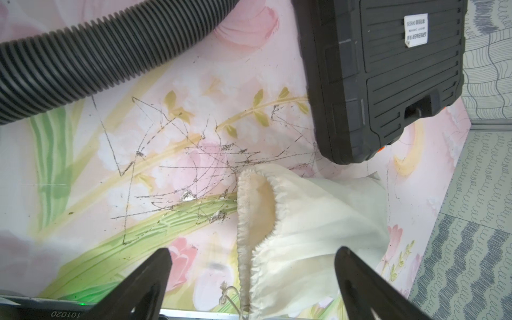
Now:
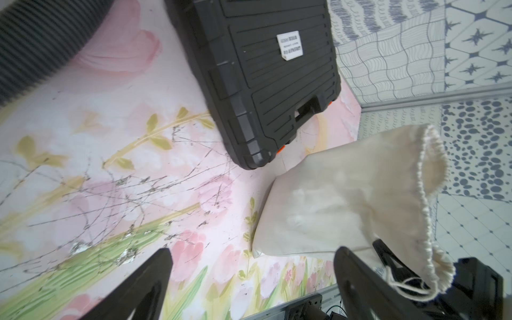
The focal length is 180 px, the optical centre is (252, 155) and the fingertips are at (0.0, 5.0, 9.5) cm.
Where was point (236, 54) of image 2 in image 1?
[361, 32]
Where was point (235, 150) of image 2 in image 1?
[330, 140]
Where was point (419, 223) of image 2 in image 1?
out of view
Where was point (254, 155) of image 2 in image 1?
[354, 147]
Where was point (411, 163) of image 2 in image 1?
out of view
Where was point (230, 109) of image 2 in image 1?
[340, 93]
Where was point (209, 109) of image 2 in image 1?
[308, 93]
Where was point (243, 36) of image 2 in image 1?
[371, 13]
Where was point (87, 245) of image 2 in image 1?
[193, 196]
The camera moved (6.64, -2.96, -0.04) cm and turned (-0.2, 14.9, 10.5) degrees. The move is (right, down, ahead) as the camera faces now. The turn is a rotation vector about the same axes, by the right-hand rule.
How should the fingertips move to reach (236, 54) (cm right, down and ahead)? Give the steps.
Match in image 1: (361, 32)
Lens distortion: small
With the camera's turn undone = (361, 32) rotated by (0.2, -14.9, -10.5) degrees = (284, 31)
Shift in x = 284 − 236 = 48 px
Pixels from centre = 284 − 252 = 32 px
Depth = (focal length × move right − pixels from centre × move ahead) ÷ shift = (180 × 6.64 − 32 × (-0.04)) ÷ 48 = (1195.2 − (-1.28)) ÷ 48 = 1196.48 ÷ 48 = 24.9 cm
Right of the camera ≈ -2.3 cm
Down from the camera ≈ -13.2 cm
From the fingertips = (right, down, depth) − fingertips = (-2.3, -13.2, 24.9) − (0.0, 5.0, 9.5) = (-2.3, -18.2, 15.4) cm
Between the fingers? no
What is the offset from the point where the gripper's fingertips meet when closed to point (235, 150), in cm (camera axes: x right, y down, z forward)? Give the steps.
Match in image 1: (330, 140)
Lens distortion: small
With the camera's turn undone = (330, 140) rotated by (0.2, -14.9, -10.5) degrees = (276, 132)
Shift in x = 276 − 235 = 41 px
Pixels from centre = 276 − 252 = 24 px
Depth = (focal length × move right − pixels from centre × move ahead) ÷ shift = (180 × 6.64 − 24 × (-0.04)) ÷ 41 = (1195.2 − (-0.96)) ÷ 41 = 1196.16 ÷ 41 = 29.2 cm
Right of the camera = (x − centre x) × depth ÷ focal length = (235 − 252) × 29.2 ÷ 180 = -2.8 cm
Down from the camera = (y − centre y) × depth ÷ focal length = (150 − 155) × 29.2 ÷ 180 = -0.8 cm
From the fingertips = (right, down, depth) − fingertips = (-2.8, -0.8, 29.2) − (0.0, 5.0, 9.5) = (-2.8, -5.8, 19.7) cm
Between the fingers? no
